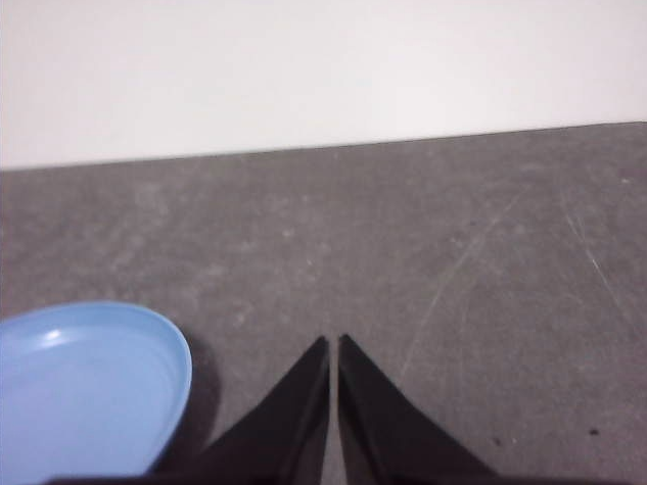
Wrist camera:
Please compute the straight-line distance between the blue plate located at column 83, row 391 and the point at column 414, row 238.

29.8 centimetres.

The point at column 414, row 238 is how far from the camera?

44.3 centimetres.

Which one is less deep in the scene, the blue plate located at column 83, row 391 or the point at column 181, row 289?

The blue plate located at column 83, row 391.

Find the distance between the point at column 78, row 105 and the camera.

66.4 centimetres.

